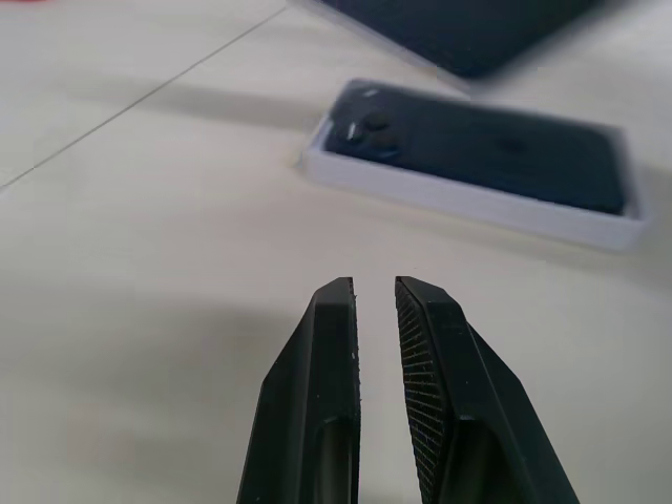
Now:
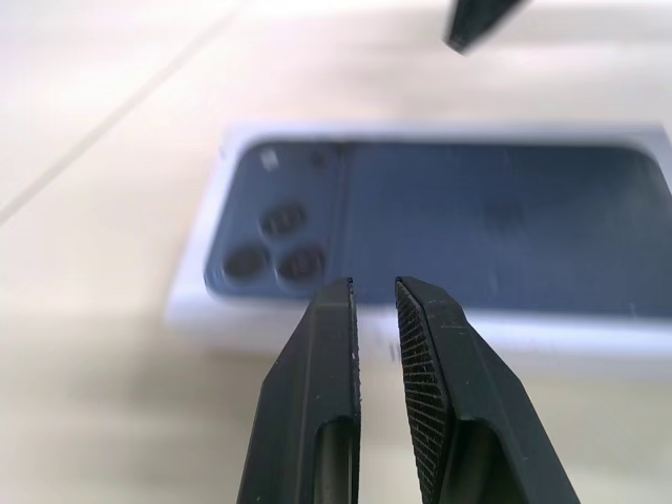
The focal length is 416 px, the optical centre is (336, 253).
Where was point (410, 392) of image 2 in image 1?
on the gripper
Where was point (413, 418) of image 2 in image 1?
on the gripper
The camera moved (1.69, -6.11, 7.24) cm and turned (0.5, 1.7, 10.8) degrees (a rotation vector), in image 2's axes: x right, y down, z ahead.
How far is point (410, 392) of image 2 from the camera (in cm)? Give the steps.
Same point in image 1: it moves with the camera, so can't triangulate
Depth ≈ 7.8 cm
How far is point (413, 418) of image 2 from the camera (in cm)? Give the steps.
Same point in image 1: it moves with the camera, so can't triangulate
Depth ≈ 7.5 cm
